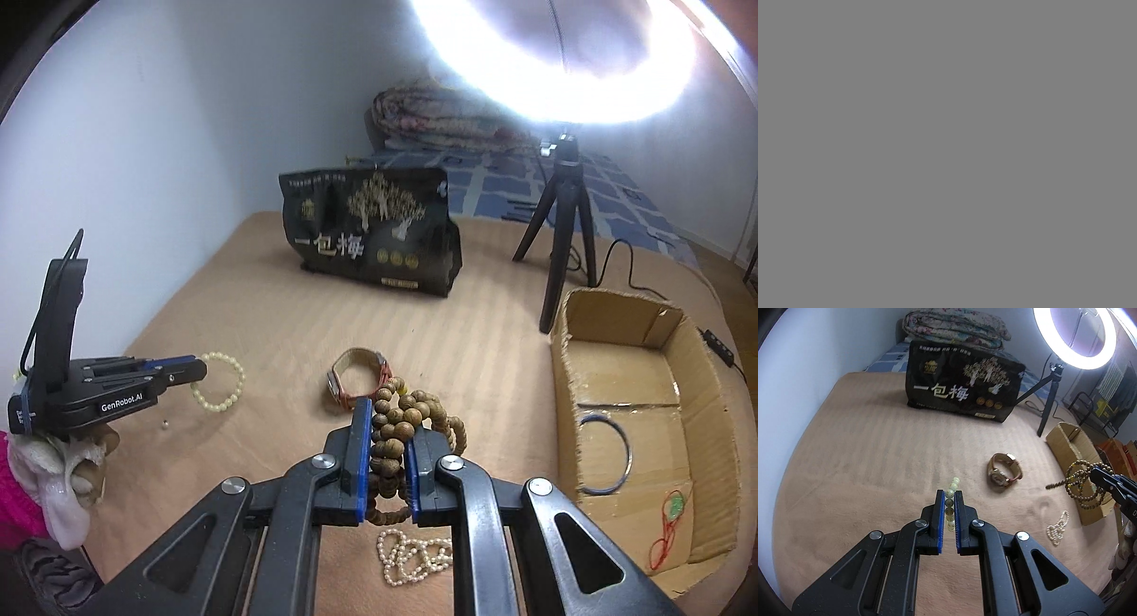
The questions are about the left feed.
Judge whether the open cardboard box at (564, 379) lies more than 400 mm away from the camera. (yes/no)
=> no
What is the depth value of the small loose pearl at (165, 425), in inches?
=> around 10.4 in
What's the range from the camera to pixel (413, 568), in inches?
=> around 6.0 in
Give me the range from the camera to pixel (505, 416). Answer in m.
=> around 0.223 m
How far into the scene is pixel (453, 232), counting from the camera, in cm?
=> around 30.7 cm
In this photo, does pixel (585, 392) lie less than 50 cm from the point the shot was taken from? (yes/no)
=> yes
